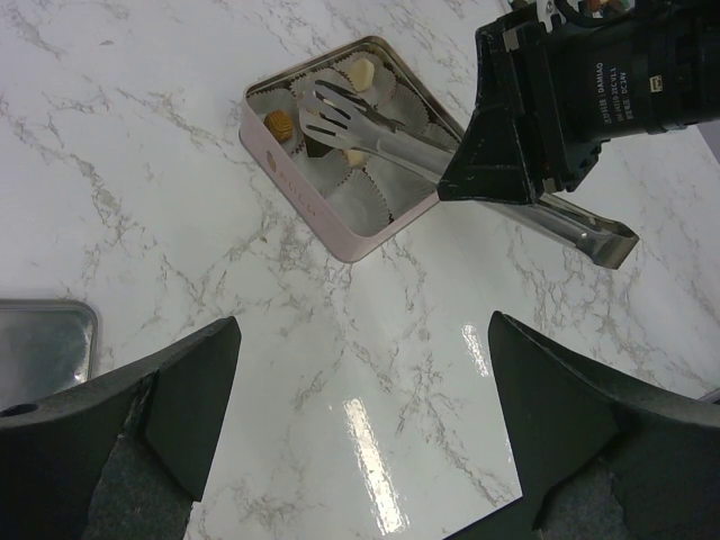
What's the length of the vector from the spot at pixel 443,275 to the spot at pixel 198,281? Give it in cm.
23.7
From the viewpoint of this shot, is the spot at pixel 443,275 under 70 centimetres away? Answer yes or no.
Yes.
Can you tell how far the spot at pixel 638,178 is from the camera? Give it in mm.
607
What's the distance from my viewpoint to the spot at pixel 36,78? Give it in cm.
39.3
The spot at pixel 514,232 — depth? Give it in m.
0.503
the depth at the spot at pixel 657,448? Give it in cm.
6.3
